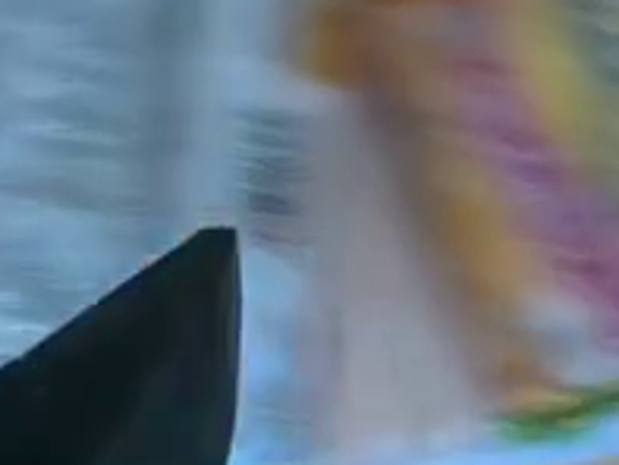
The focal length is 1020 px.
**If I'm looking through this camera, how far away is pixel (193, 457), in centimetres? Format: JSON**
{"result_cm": 8.8}

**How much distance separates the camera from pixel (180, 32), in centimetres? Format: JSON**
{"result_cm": 20.3}

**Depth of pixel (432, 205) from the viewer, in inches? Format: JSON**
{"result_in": 10.1}

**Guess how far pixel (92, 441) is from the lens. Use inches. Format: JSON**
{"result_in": 2.6}

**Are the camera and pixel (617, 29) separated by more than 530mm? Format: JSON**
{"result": false}

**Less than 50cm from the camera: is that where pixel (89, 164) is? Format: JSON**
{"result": true}

